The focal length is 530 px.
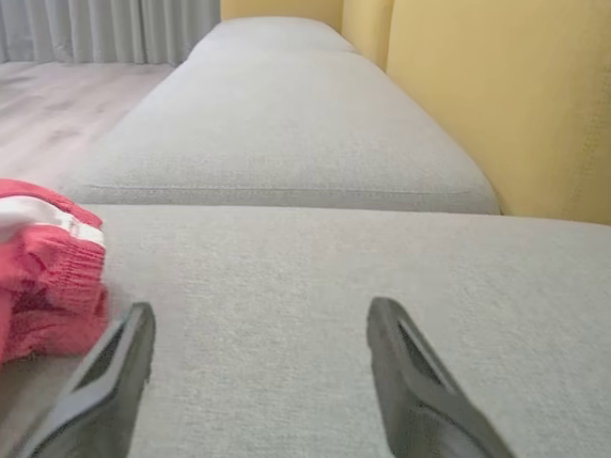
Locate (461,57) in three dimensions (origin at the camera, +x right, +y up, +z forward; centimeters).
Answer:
(25.5, 28.2, 92.3)

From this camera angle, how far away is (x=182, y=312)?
0.948ft

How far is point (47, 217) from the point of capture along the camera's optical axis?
0.233 m

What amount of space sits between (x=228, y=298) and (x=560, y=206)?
1.507 feet

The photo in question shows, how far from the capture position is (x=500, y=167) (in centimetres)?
72.2

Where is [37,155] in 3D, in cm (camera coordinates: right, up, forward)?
(-93.3, 25.9, 177.4)

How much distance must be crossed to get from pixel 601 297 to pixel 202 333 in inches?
10.12

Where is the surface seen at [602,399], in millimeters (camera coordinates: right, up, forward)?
(143, -83, 259)

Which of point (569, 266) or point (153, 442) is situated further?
point (569, 266)

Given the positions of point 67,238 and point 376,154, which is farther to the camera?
point 376,154

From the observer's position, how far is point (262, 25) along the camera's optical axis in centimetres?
223.6

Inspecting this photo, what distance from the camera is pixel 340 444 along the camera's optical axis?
0.219 metres

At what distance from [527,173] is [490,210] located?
0.059m

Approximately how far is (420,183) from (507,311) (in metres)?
0.340

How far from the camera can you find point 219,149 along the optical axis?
2.212ft

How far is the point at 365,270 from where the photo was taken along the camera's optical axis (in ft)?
1.161

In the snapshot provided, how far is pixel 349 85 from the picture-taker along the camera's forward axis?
104.6 cm

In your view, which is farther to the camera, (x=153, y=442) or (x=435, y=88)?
(x=435, y=88)

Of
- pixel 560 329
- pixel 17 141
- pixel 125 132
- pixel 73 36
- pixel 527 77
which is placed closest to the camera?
pixel 560 329

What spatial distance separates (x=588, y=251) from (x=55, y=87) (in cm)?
300.0

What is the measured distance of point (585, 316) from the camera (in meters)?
0.327

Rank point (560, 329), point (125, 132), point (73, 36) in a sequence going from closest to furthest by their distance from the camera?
point (560, 329), point (125, 132), point (73, 36)

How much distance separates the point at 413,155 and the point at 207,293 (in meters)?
0.444
